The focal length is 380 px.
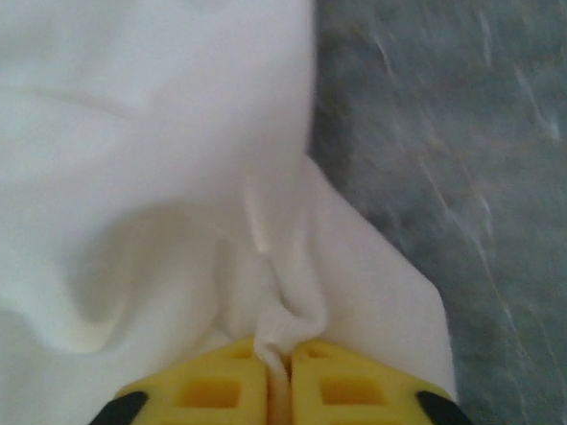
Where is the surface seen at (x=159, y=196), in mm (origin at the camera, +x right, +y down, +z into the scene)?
(-34, -4, 102)

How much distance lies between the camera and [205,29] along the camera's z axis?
0.105m

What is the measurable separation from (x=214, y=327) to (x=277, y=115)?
58mm

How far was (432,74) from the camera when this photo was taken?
0.310 ft

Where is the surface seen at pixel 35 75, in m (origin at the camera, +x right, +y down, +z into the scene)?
(-0.077, -0.043, 0.115)

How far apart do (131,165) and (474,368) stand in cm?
10.3

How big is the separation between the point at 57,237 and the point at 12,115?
0.141ft

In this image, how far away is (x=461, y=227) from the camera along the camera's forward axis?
3.56 inches

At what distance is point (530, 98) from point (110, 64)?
11.3 cm

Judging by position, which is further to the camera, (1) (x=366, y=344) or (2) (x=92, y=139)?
(2) (x=92, y=139)

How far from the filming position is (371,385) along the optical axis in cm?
7.0

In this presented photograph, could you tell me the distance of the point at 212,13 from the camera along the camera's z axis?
104 millimetres

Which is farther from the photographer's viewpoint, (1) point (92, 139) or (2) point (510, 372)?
(1) point (92, 139)

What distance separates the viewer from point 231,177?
9.9 centimetres

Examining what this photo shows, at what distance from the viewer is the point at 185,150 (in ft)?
0.334

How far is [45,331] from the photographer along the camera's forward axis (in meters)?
0.109

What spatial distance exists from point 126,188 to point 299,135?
1.98 inches

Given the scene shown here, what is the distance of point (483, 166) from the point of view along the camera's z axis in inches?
3.54

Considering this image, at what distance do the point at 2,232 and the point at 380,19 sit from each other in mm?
124

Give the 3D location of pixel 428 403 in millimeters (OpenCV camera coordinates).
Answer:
(23, 31, 61)
